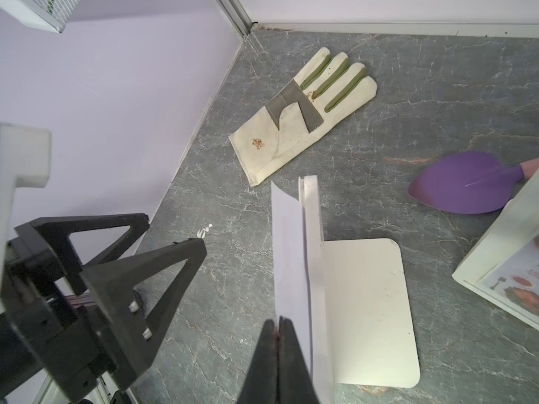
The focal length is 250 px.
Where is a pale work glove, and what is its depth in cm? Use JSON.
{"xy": [330, 86], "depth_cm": 41.3}
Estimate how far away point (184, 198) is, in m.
0.516
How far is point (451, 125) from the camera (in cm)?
32.0
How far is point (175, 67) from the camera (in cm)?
52.3
